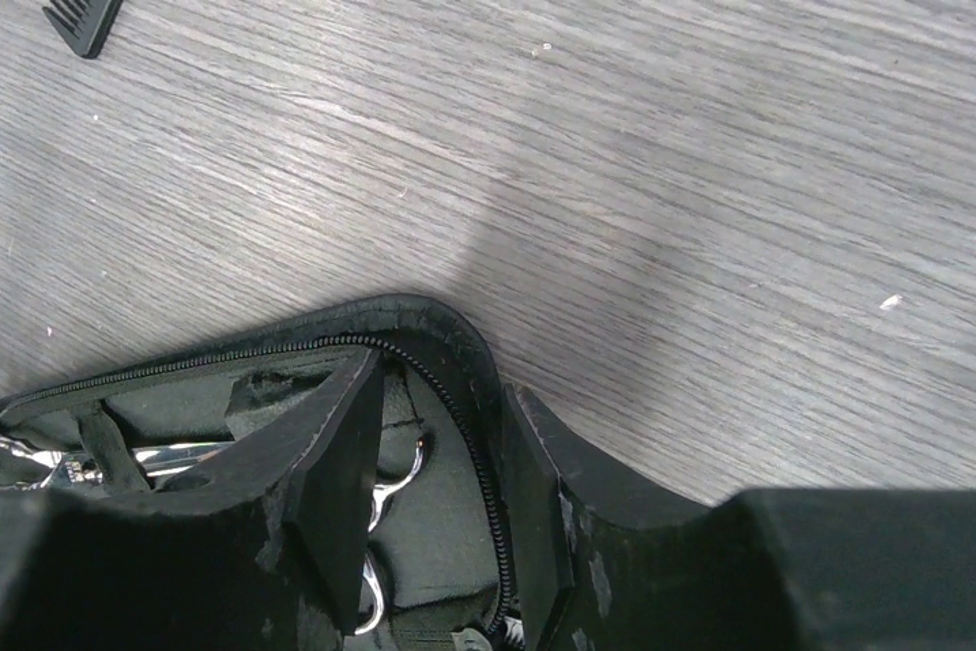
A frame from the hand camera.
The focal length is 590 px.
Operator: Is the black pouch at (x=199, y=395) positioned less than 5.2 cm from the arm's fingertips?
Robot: no
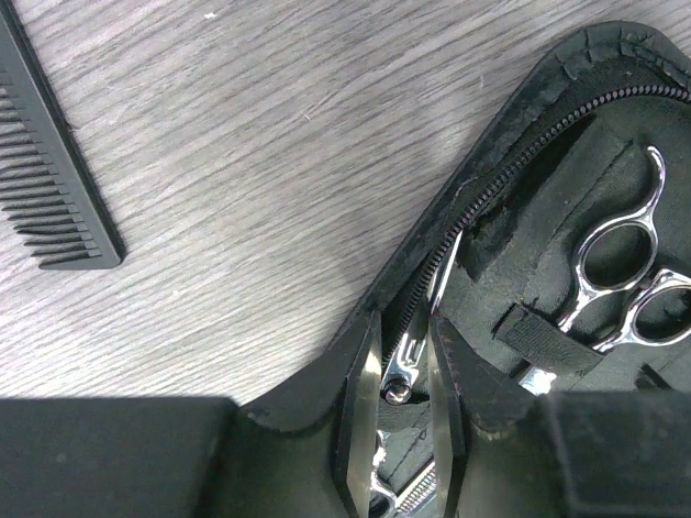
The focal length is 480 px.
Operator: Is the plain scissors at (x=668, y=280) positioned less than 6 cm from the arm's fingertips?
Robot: no
